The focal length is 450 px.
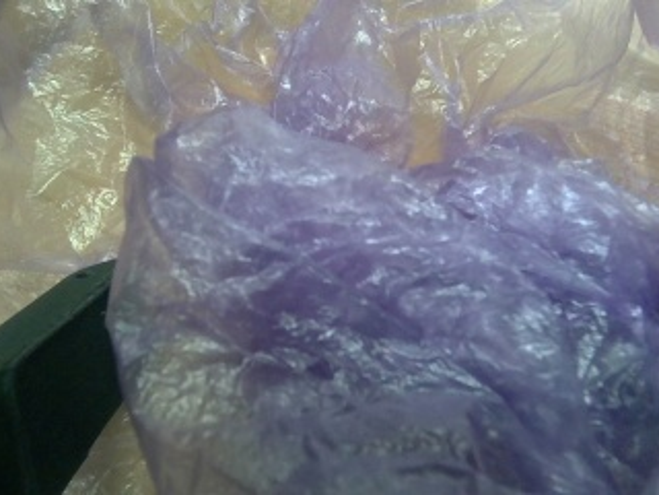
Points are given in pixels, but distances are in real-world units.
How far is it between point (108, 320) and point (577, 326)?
0.075m

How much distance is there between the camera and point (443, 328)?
0.225ft

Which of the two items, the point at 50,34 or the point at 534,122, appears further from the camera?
the point at 50,34

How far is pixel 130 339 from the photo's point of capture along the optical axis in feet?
0.221

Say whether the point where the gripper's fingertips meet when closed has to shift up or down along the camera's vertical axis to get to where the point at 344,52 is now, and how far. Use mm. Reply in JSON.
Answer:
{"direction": "up", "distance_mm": 62}

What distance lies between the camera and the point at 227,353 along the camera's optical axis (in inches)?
2.62

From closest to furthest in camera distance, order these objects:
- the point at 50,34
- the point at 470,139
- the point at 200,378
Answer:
the point at 200,378, the point at 470,139, the point at 50,34

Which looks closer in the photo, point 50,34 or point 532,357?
point 532,357

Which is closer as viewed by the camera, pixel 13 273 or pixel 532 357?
pixel 532 357

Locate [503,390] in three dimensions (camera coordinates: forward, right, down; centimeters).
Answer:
(6.4, 2.5, 2.1)

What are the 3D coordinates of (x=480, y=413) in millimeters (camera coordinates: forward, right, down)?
(62, 21, 23)

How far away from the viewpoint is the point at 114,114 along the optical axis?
0.130 metres

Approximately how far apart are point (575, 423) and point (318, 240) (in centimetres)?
4.8

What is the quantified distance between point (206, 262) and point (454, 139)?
0.227ft

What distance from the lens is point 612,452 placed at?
0.066 m

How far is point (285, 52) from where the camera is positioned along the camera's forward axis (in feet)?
0.432

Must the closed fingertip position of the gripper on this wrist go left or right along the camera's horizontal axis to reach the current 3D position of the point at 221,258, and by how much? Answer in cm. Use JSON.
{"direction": "left", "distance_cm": 2.5}

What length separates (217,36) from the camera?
14.4 cm

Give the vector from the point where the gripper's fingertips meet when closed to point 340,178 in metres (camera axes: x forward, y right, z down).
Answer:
(-0.027, -0.005, -0.020)

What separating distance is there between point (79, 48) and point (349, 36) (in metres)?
0.087

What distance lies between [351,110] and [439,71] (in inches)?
1.22

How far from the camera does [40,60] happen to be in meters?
0.139

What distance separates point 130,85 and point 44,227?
50 millimetres

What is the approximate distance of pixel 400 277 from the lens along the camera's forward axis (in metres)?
0.074

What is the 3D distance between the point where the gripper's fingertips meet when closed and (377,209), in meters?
0.033

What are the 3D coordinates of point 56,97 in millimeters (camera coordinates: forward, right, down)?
(133, -82, -45)

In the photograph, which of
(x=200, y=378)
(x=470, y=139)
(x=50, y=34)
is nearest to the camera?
(x=200, y=378)
